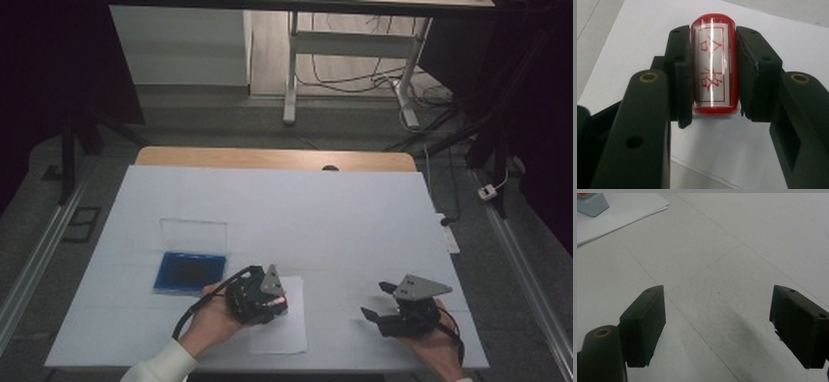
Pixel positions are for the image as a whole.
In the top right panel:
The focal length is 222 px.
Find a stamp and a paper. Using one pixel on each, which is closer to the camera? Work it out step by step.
Stamp: at (714, 66), depth: about 10.1 cm
Paper: at (796, 51), depth: about 13.8 cm
Depths: 10.1 < 13.8
Closer: stamp
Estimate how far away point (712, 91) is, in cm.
10.0
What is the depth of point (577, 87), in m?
0.143
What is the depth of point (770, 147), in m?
0.127
